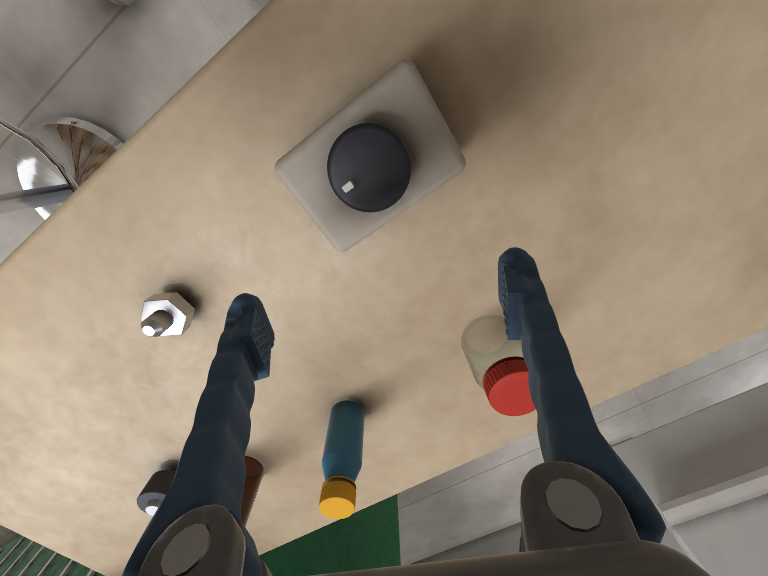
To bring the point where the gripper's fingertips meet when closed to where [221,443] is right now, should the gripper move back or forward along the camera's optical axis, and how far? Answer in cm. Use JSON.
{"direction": "back", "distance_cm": 8.3}

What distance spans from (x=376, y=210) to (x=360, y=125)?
57 millimetres

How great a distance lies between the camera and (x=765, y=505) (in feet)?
3.42

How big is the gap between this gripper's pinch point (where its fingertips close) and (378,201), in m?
0.09

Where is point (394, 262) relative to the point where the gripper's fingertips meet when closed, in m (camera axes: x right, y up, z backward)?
(0.014, 0.033, -0.185)

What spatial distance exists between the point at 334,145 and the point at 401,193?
0.06 meters

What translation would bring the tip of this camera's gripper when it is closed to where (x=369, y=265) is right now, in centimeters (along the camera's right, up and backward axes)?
(-1.4, 3.0, -18.6)

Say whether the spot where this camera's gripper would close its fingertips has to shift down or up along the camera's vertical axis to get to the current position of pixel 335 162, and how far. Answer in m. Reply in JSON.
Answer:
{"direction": "up", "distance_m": 0.091}

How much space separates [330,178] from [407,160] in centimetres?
5.5

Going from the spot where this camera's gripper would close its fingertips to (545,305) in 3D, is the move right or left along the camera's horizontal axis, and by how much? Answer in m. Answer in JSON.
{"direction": "right", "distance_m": 0.064}

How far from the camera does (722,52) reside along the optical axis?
0.927 ft

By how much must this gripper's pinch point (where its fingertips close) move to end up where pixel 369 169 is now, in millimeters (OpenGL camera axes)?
(-8, 87, -49)

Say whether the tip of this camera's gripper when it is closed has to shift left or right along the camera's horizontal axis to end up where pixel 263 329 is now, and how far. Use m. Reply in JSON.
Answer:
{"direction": "left", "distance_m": 0.060}

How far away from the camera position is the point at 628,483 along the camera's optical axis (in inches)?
2.51

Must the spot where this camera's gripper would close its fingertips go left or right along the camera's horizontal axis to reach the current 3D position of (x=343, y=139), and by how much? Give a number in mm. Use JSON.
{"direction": "left", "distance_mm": 25}

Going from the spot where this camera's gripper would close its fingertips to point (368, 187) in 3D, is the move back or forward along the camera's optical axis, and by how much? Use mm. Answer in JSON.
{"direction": "forward", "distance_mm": 54}

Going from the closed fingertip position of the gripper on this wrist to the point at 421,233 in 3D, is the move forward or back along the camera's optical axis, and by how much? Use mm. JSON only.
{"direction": "forward", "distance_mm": 171}

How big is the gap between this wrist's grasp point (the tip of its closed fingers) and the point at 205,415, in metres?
0.10

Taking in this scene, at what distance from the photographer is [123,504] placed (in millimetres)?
537

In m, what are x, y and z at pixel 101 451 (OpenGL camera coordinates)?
(-0.423, -0.245, -0.483)
